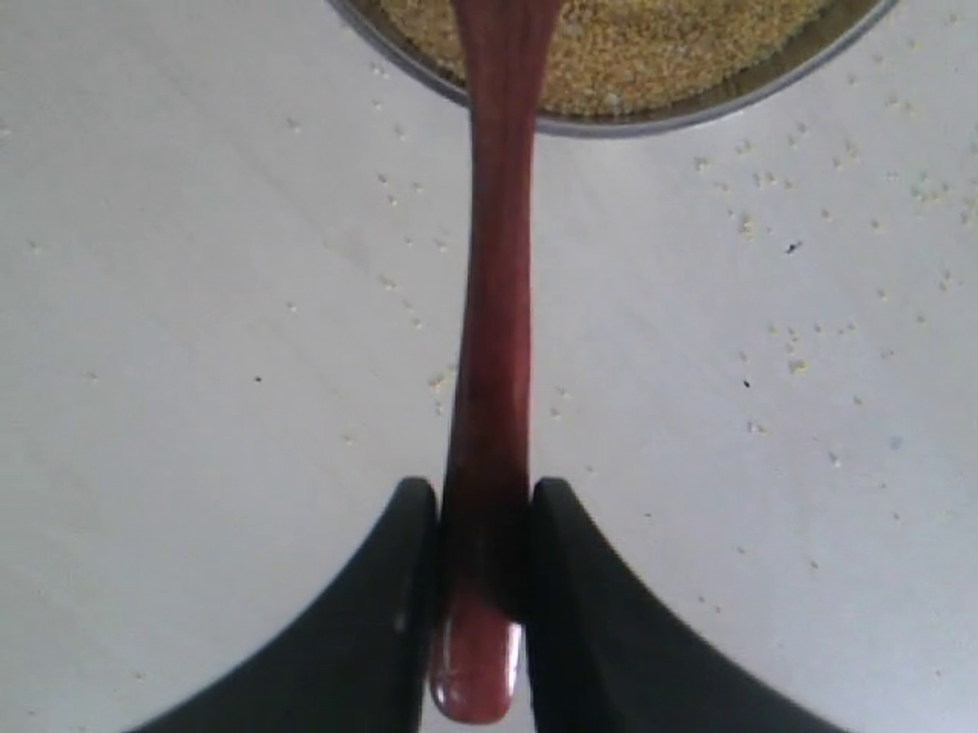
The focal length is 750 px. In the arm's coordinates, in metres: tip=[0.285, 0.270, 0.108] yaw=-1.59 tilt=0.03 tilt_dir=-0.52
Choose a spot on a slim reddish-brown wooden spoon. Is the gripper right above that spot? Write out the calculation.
Slim reddish-brown wooden spoon: at (505, 34)
Going straight down, the gripper lands at: (482, 533)
Offset right in the picture ≈ 0.003 m
Offset up in the picture ≈ 0.075 m
Picture right, in the arm's axes = (cos(yaw), sin(yaw)) = (cos(-1.59), sin(-1.59)) = (-0.019, -1.000)
Picture up, in the arm's axes = (-sin(yaw), cos(yaw)) = (1.000, -0.019)
Move = offset right × picture right + offset up × picture up = 0.003 × (-0.019, -1.000) + 0.075 × (1.000, -0.019) = (0.075, -0.004) m
Target = tip + move = (0.285, 0.270) + (0.075, -0.004) = (0.360, 0.266) m
Length of the move = √(0.075² + (-0.004)²) = 0.075 m
Lined up (within 0.02 m)? 0.075 ≥ 0.02, so no
